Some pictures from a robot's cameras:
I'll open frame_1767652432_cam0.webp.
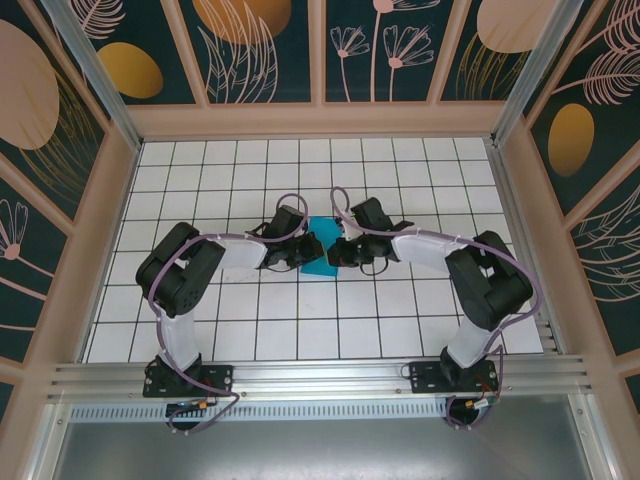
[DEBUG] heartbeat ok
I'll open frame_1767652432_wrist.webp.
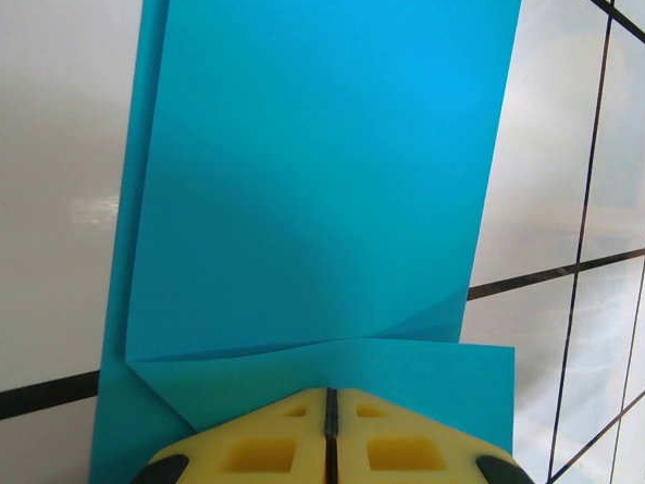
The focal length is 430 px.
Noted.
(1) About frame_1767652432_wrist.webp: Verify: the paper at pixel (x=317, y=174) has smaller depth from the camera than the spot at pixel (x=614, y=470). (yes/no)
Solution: Yes.
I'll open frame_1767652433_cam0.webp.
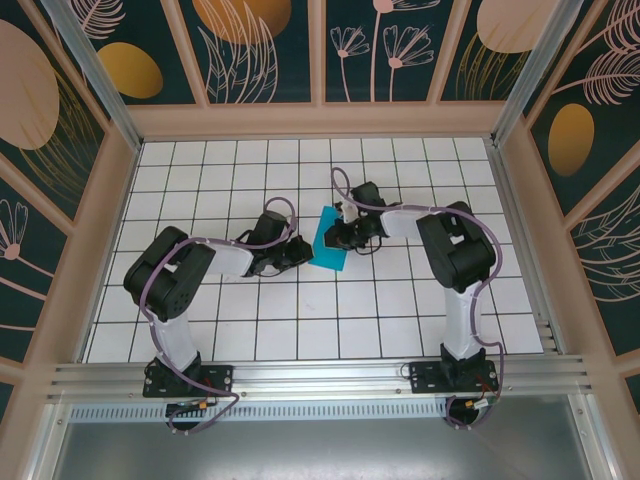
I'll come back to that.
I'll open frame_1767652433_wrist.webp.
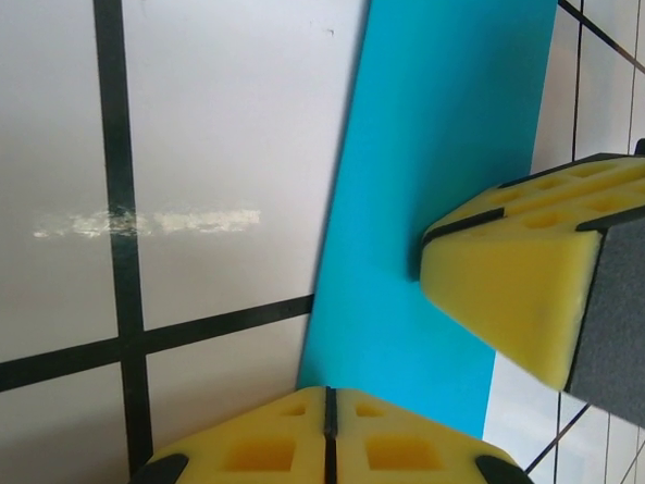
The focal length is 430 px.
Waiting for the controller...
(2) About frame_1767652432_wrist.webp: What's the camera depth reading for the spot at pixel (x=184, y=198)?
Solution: 69 mm.
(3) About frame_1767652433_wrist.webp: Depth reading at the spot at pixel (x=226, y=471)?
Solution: 61 mm.
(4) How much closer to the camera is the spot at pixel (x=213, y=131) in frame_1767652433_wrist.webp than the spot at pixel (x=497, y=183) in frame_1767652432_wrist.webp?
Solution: 53 mm.
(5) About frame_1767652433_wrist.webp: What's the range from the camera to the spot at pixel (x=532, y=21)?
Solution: 154 mm.
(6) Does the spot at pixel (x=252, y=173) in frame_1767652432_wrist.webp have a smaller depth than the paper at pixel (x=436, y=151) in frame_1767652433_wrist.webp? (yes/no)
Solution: Yes.
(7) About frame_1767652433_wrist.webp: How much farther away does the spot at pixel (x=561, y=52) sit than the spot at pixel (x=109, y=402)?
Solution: 113 mm.
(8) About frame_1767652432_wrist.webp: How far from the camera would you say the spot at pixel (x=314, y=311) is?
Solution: 89 mm.
